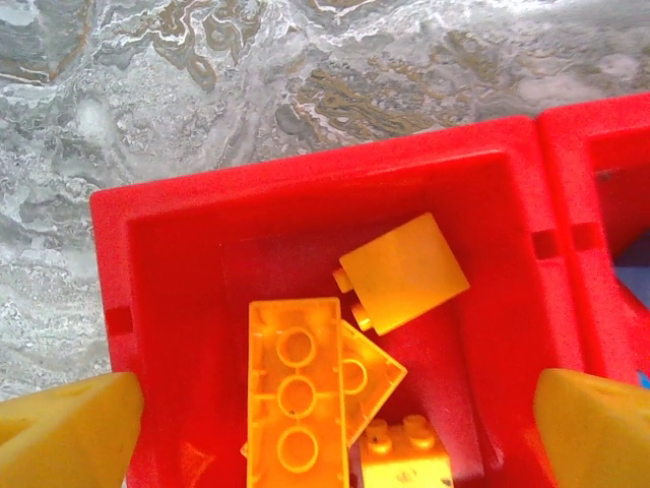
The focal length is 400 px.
### To keep the blue lego @ (633,264) from colliding with the orange lego @ (402,273), which sideways direction in the image should it not be moved, left or right?
Left

### Of the gripper's left or right sides in the wrist camera view, which one lacks the blue lego @ (633,264)?
Left

